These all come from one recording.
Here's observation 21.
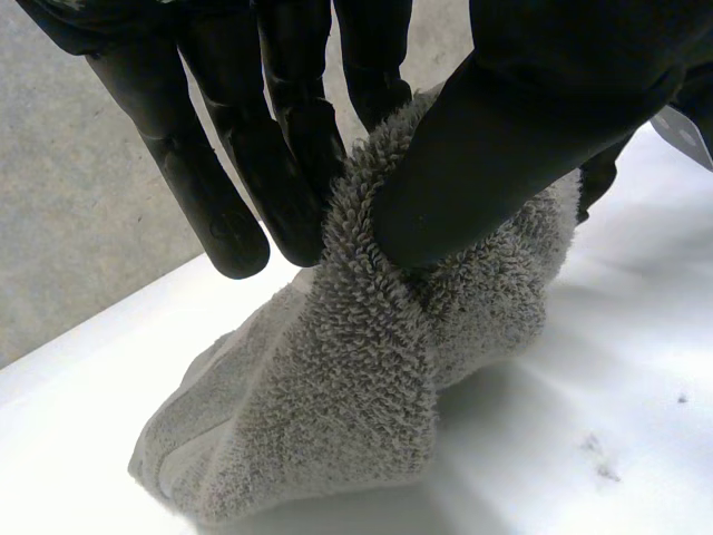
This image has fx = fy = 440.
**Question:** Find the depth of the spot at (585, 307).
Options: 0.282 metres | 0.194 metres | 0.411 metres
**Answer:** 0.282 metres

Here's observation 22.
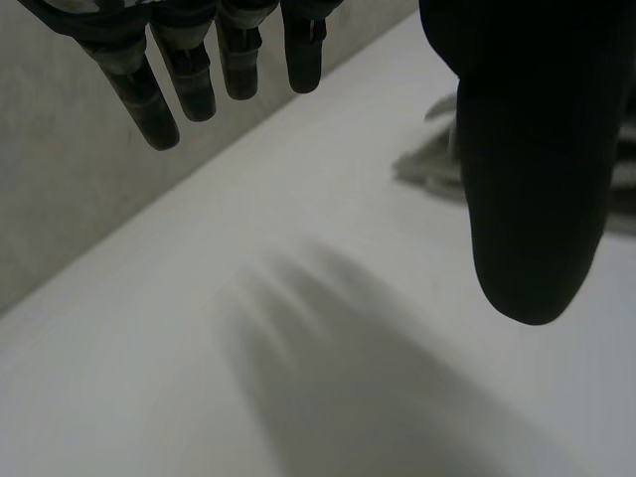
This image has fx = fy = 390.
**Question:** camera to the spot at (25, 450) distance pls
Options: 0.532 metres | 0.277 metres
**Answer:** 0.277 metres

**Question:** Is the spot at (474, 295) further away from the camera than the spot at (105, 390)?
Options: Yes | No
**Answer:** No

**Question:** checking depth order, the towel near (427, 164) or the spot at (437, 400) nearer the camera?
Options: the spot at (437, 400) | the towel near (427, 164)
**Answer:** the spot at (437, 400)

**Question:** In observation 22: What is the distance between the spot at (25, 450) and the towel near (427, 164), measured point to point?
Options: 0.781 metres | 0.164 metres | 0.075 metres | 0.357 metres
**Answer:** 0.357 metres

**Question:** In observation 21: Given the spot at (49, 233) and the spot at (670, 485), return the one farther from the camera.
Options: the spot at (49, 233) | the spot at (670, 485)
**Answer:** the spot at (49, 233)

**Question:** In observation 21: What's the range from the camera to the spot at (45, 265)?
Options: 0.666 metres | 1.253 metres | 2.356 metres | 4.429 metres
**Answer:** 0.666 metres

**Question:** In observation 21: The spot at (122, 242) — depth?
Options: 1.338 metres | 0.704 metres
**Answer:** 0.704 metres

